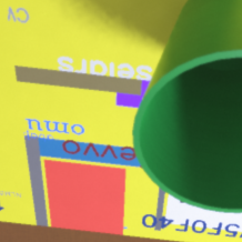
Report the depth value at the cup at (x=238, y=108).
Roughly 25 centimeters
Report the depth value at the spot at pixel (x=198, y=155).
Roughly 22 centimeters
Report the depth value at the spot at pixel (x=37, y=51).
Roughly 29 centimeters
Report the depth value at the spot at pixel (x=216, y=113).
Roughly 24 centimeters
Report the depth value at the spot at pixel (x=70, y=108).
Roughly 32 centimeters
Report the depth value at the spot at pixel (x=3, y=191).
Roughly 39 centimeters
